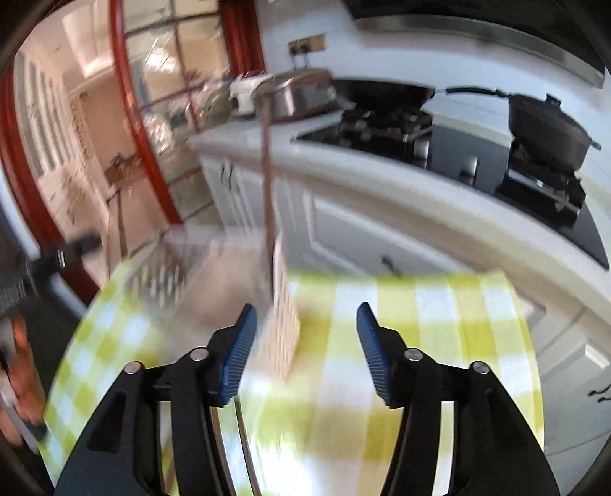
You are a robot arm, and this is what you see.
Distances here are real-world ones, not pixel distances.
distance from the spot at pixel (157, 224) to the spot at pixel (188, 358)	2514 mm
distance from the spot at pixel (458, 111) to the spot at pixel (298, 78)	590 mm
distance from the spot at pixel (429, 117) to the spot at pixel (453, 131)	113 mm
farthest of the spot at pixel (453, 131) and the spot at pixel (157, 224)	The spot at pixel (157, 224)
